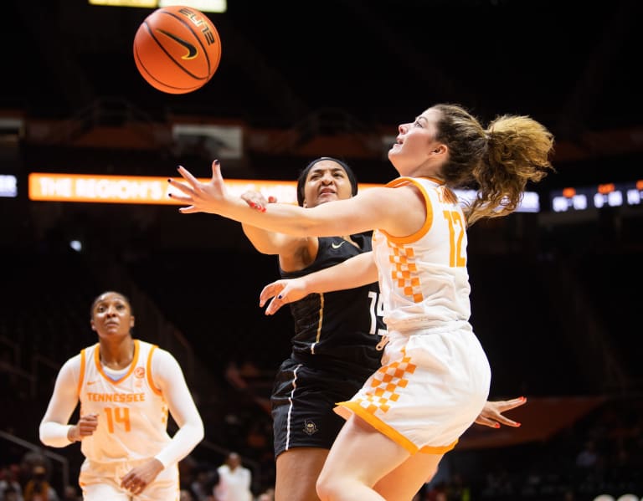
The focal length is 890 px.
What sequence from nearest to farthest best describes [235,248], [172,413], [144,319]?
[172,413]
[144,319]
[235,248]

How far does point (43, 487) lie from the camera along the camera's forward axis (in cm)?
1010

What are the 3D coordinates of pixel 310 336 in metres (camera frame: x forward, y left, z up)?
(3.75, 0.05, -0.36)

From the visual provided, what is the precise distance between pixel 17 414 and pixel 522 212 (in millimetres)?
10505

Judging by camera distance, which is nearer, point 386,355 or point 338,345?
point 386,355

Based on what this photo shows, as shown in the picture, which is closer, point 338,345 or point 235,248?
point 338,345

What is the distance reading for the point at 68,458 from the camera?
12625 mm

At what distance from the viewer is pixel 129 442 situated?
189 inches

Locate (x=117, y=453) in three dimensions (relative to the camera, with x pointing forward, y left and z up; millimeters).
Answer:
(4781, 1099, -1096)

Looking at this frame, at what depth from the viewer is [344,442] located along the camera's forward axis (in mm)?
2828

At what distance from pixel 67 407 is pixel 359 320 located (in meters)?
2.11

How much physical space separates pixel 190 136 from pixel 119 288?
3.22 metres

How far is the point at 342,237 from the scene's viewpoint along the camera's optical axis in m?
3.99

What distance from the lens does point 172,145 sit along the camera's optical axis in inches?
647

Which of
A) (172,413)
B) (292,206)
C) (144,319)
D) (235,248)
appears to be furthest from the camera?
(235,248)

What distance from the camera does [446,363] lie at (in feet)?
9.50

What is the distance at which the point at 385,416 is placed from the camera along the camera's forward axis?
9.20 feet

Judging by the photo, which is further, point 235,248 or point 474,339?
point 235,248

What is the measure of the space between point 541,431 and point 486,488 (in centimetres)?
193

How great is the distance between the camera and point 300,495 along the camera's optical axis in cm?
342

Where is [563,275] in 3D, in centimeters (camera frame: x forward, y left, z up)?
(1956, -534, -55)

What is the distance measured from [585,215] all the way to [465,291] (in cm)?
1749

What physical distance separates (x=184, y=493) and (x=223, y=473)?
1.32 m
